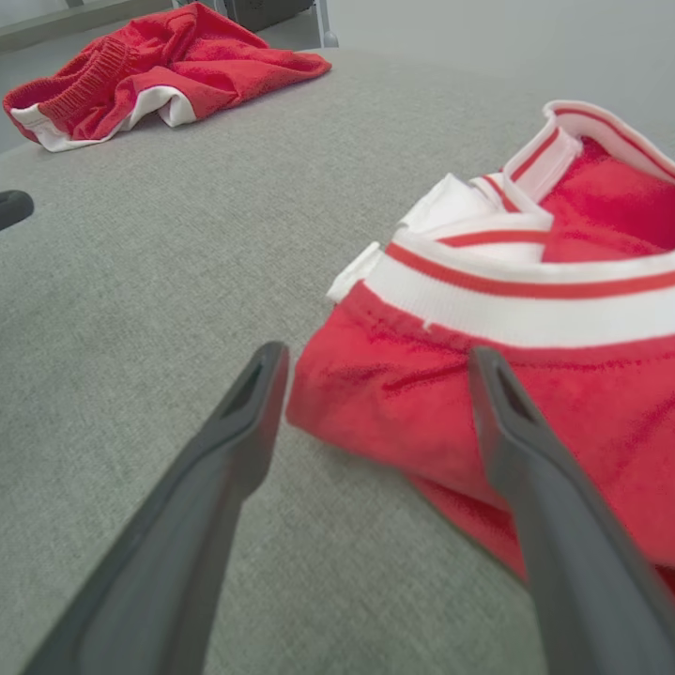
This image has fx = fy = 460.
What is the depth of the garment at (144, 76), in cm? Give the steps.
Real size ≈ 20.4 cm
Opposite edges: (15, 123), (257, 37)
Size in pixels = √((257 - 15)² + (123 - 37)²) = 257 px
Distance from the camera = focal length · real size / size in pixels = 460 · 20.4 / 257 = 36.5 cm
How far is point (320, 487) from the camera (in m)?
0.14
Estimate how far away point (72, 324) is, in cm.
20.6
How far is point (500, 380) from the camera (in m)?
0.09
